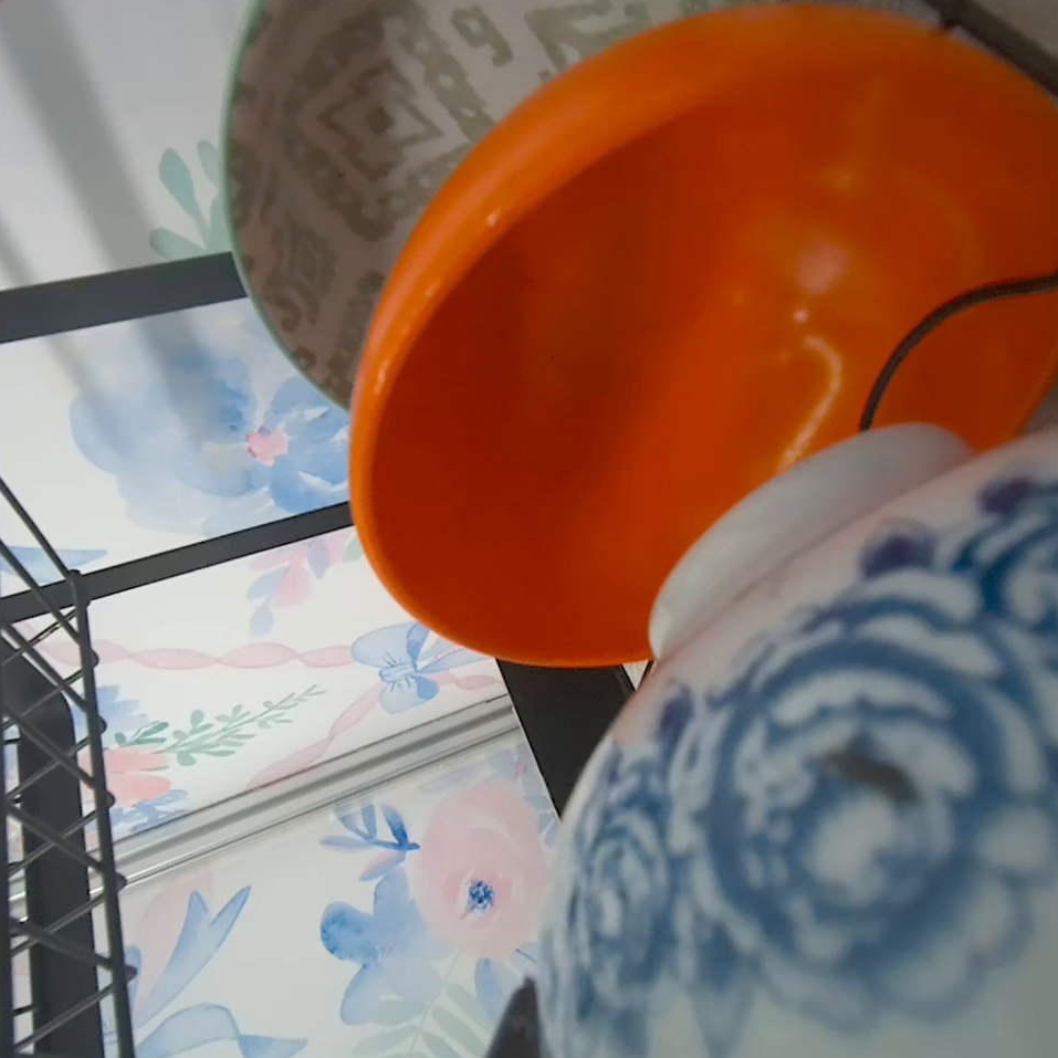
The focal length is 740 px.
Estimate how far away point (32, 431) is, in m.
0.323
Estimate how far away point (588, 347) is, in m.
0.128
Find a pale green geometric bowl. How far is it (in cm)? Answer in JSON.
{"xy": [385, 88], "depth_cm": 16.8}
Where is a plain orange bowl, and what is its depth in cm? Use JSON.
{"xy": [674, 341], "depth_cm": 13.3}
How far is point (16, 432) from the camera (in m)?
0.320
